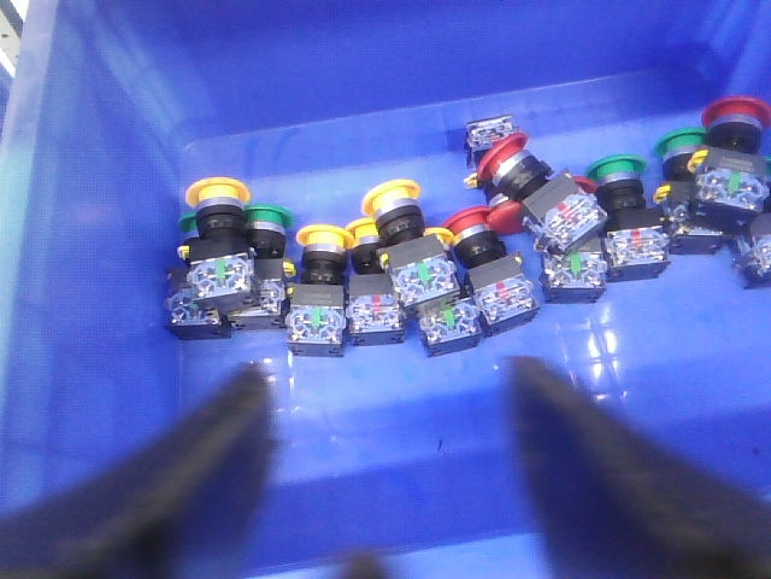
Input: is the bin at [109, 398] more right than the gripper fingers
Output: no
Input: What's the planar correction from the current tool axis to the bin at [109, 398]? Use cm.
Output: 12.7cm left, 8.5cm down.
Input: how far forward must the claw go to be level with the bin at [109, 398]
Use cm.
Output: 14.5cm forward.
